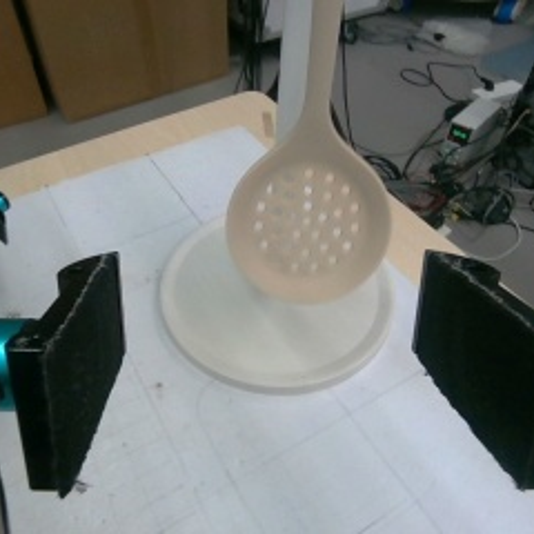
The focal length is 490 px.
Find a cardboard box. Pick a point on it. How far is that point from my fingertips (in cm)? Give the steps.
Where the fingertips would meet: at (258, 294), depth ≈ 11.2 cm
Cardboard box: at (127, 50), depth ≈ 181.0 cm
Forward = object depth - fingertip depth = 181.0 - 11.2 = 169.8 cm
Right of the fingertips ≈ -35.3 cm
Down from the fingertips ≈ -81.8 cm
Straight-line distance = √(forward² + right² + down²) = √(169.8² + (-35.3)² + (-81.8)²) = 191.8 cm
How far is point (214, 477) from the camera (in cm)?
33.6
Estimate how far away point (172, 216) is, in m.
0.521
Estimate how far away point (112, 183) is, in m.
0.564
